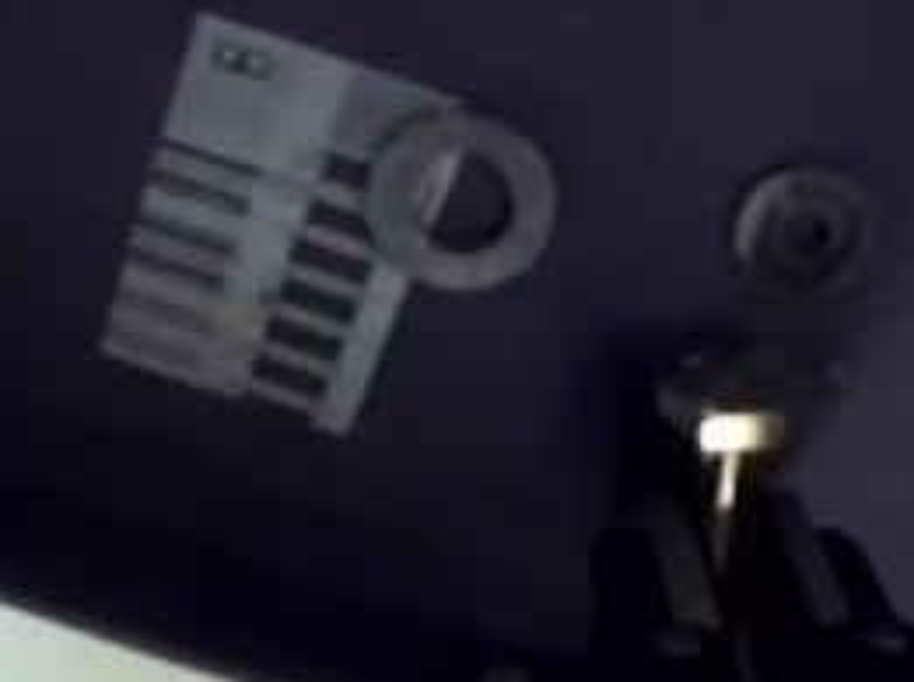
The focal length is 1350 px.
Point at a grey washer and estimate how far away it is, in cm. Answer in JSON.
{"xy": [446, 134], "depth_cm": 15.8}
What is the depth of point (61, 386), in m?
0.180
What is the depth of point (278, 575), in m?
0.194
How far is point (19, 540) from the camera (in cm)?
17.7
